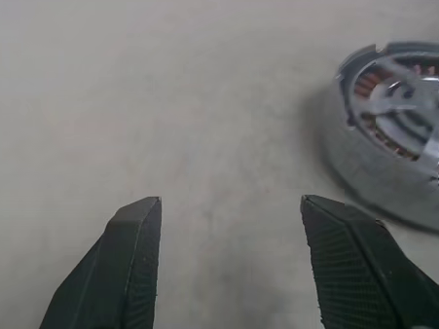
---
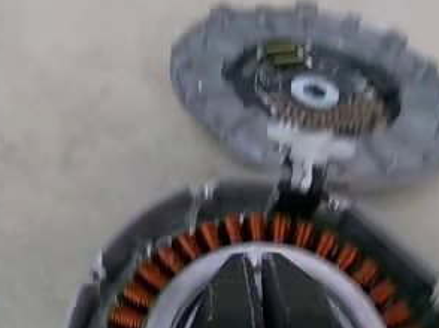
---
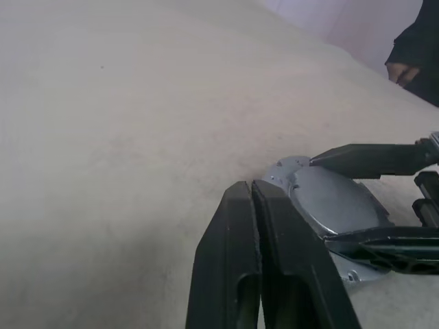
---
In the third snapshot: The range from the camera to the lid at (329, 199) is 0.17 m.
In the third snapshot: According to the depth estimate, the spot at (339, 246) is 0.14 m from the camera.
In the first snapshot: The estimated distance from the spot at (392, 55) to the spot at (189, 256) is 0.13 m.
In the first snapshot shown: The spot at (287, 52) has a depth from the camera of 0.22 m.
